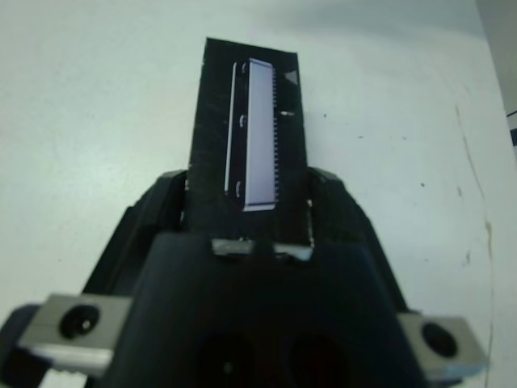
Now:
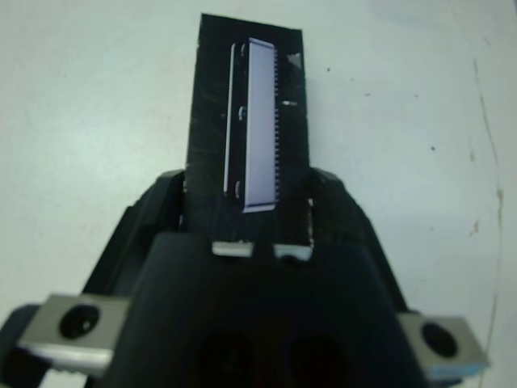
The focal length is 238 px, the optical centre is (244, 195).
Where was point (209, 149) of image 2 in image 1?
moved
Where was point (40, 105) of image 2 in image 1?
[70, 141]
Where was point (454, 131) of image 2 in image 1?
[440, 169]
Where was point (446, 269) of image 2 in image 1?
[442, 298]
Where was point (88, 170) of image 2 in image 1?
[109, 200]
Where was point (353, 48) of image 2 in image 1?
[346, 97]
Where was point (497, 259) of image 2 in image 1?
[490, 288]
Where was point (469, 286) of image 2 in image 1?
[465, 315]
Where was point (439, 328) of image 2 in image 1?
on the gripper
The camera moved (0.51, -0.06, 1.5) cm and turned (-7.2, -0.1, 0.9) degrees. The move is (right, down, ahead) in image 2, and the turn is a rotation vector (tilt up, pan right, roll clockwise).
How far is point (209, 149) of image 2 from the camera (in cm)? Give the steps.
Same point in image 1: it moved, so can't triangulate
Depth by eye ≈ 10.6 cm
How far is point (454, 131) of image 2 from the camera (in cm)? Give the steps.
Same point in image 1: (440, 169)
Lens distortion: small
Without the rotation = (440, 169) rotated by (7.2, 0.1, -0.9) degrees = (445, 135)
Disparity in x = 445 - 454 = -9 px, too small to triangulate
Depth by eye ≈ 17.6 cm
